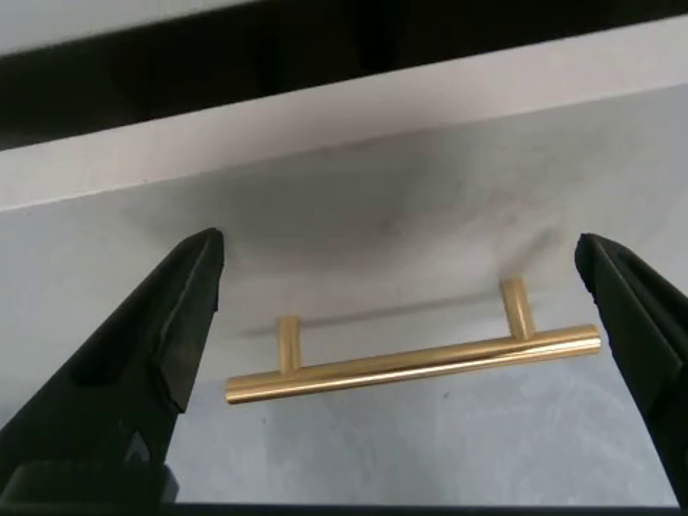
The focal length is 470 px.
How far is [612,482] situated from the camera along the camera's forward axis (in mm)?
559

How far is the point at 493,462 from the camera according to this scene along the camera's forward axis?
0.600 metres

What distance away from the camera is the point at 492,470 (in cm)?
59.7

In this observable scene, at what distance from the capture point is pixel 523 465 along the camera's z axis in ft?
1.934

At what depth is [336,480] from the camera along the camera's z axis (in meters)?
0.623

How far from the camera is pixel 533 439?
0.599m
